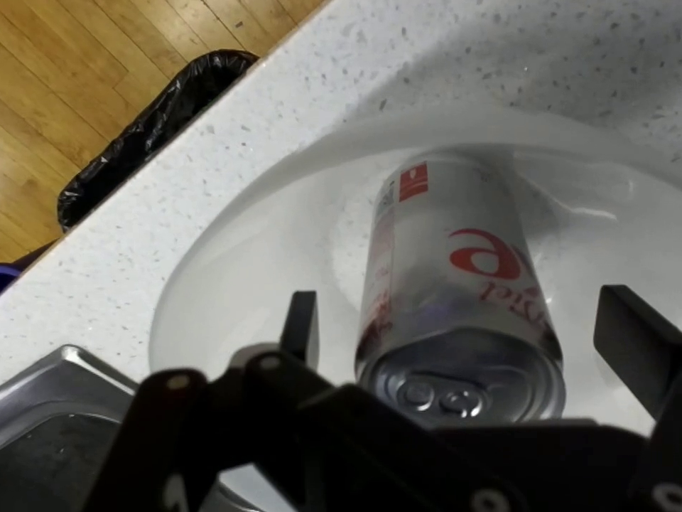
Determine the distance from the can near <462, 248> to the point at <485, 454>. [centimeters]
7
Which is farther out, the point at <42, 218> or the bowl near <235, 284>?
point at <42, 218>
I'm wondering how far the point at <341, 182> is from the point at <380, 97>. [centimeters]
4
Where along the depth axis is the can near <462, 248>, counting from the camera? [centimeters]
14
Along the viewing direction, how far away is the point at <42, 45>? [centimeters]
109
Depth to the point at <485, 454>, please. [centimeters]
9
